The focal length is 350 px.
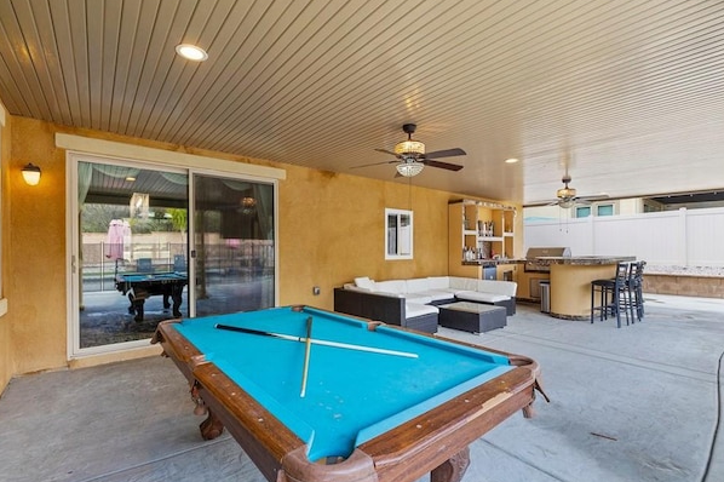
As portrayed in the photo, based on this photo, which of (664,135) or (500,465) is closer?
(500,465)

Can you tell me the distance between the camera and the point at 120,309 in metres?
4.66

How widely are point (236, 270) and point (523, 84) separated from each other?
422 centimetres

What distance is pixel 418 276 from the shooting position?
24.3 feet

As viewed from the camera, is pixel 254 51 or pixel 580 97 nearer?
pixel 254 51

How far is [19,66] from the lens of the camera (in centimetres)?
252

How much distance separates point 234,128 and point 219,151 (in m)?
1.07

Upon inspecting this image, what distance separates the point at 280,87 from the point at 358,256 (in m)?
3.85

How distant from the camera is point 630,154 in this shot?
16.2 ft

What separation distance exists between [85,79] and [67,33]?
0.70m

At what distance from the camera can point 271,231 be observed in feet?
17.5

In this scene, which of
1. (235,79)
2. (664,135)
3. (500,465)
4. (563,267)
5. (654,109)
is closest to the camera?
(500,465)

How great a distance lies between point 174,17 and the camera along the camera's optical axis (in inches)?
79.0

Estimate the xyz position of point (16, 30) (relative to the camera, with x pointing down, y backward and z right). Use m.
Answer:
(-1.28, -2.11, -2.11)

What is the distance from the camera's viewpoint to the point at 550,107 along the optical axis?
3316mm

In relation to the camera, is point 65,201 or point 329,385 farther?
point 65,201

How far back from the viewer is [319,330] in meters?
2.52

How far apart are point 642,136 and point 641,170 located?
2113mm

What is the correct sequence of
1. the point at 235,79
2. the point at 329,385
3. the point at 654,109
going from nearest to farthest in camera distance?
the point at 329,385 → the point at 235,79 → the point at 654,109

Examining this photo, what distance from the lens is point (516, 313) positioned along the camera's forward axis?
6.79m

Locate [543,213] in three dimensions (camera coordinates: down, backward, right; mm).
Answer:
(-1087, -14101, 7258)

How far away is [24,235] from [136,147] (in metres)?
1.44

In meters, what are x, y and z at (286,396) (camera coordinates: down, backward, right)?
(0.61, -1.37, -0.30)
